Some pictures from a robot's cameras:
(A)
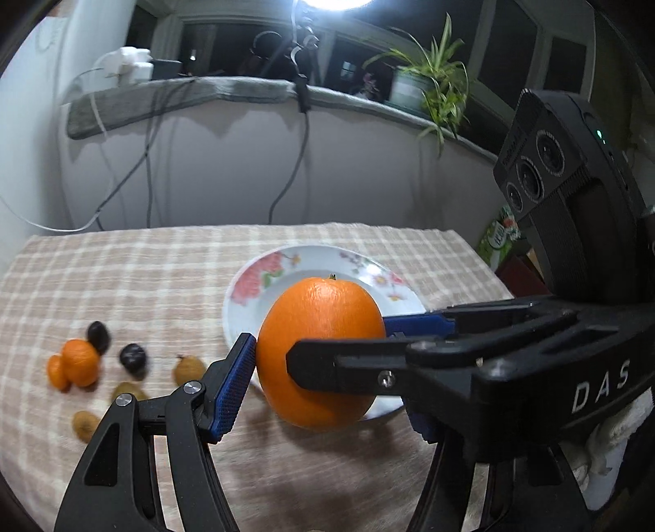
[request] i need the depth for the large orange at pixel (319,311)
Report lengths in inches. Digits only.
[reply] 4.0
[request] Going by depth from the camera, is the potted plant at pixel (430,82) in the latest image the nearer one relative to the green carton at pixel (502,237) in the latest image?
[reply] yes
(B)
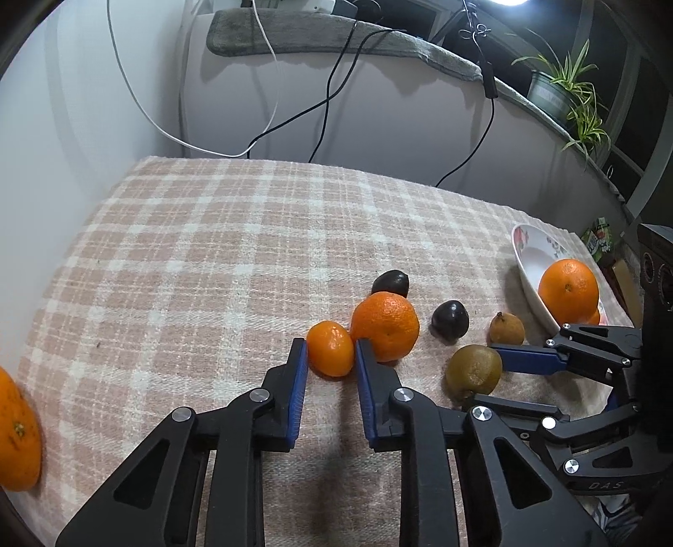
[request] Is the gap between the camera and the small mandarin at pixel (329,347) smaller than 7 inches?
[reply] yes
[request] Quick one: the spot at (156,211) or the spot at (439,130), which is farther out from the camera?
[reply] spot at (439,130)
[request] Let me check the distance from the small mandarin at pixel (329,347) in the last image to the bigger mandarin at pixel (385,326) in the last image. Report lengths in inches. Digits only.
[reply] 1.1
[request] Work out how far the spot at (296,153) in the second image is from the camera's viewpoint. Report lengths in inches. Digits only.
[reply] 16.0
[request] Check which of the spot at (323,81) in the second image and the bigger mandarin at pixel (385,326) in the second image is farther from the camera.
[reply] spot at (323,81) in the second image
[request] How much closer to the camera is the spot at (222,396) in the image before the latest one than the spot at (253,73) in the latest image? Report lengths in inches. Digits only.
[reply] 8.3
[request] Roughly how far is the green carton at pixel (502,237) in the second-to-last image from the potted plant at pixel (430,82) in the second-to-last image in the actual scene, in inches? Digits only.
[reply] 21.5
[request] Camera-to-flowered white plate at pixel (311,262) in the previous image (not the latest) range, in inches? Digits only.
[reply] 10.1
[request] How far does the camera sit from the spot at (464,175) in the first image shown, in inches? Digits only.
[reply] 22.0
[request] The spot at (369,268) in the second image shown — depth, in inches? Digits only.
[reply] 7.1
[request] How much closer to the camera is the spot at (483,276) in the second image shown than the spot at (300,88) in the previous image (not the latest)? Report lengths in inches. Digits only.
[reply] 4.8
